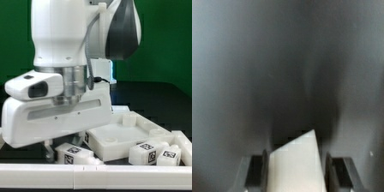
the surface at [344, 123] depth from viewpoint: 9 cm
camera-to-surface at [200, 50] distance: 8 cm
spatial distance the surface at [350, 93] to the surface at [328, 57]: 2 cm
